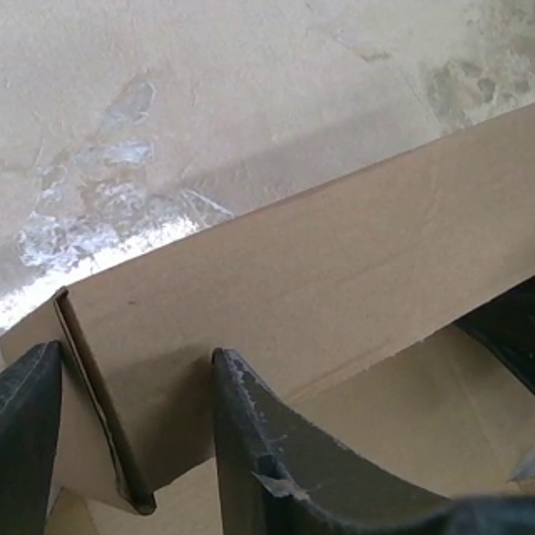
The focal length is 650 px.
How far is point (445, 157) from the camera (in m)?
0.192
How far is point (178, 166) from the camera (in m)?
0.263
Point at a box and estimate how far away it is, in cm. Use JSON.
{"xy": [345, 273], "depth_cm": 17.0}
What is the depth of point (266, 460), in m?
0.084
